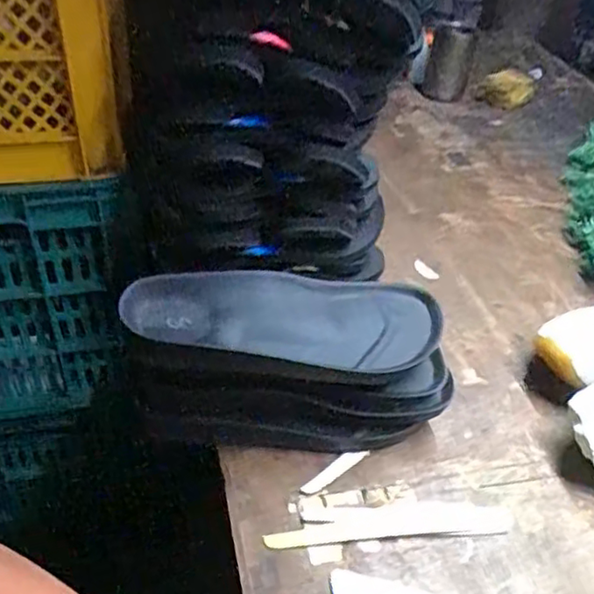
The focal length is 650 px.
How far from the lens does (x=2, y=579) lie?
333mm

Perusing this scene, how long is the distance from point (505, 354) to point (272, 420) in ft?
0.876

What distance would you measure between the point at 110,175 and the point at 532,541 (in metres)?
0.519

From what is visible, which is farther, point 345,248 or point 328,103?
point 345,248

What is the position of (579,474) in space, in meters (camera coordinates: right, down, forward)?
(0.228, 0.143, 0.511)

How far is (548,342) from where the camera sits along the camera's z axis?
1.910 feet

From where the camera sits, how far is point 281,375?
48.6 centimetres

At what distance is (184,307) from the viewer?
0.499m

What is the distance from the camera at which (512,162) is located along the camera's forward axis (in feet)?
3.247

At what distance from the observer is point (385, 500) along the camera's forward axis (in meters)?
0.489

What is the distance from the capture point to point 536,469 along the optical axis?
518 mm

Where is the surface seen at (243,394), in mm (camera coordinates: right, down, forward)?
(-41, 76, 495)

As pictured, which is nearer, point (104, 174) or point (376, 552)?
point (376, 552)

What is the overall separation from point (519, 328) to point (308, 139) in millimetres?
286

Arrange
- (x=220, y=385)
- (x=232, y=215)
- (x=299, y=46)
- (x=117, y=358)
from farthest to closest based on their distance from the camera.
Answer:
(x=117, y=358)
(x=232, y=215)
(x=299, y=46)
(x=220, y=385)

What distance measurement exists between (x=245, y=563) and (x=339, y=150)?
382 mm

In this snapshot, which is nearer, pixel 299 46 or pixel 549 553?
pixel 549 553

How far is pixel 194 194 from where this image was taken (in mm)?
669

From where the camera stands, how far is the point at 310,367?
1.600 ft

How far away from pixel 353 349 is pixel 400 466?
104mm

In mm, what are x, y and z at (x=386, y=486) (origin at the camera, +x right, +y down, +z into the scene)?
(71, 150, 498)

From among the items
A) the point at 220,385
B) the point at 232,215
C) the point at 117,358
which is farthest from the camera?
the point at 117,358

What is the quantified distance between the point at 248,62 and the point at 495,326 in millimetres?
350
